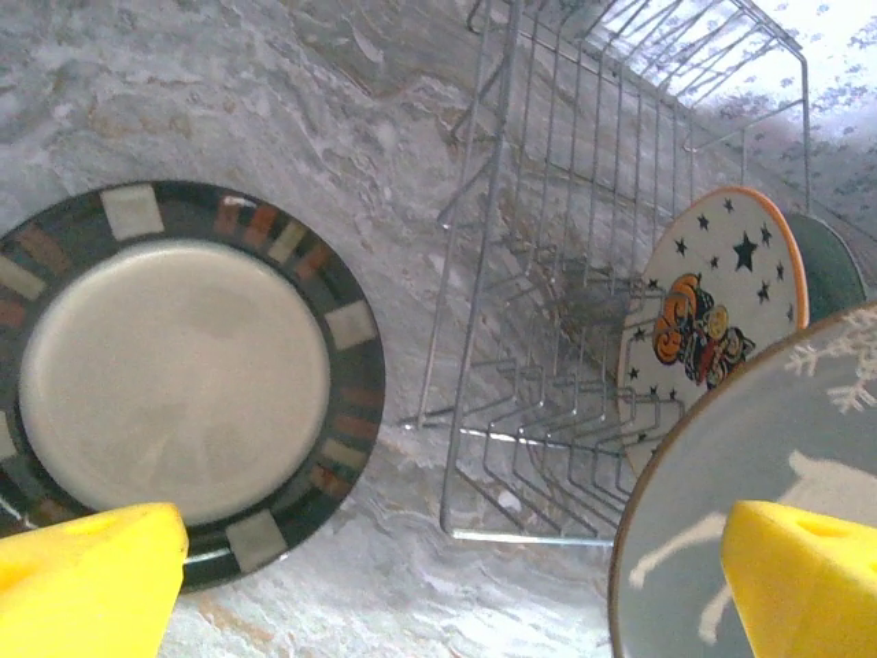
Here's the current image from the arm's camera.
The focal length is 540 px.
jaw tips to the teal plate at pixel 829,262 forward along the tool axis (millimeters)	244
left or right from the jaws to the brown striped plate at pixel 180,372	left
the brown striped plate at pixel 180,372 forward distance from tips along the approach axis (millimeters)	196
the teal plate at pixel 829,262 left-right relation to gripper	right
fingertips to the star plate at pixel 699,315 (millimeters)	346
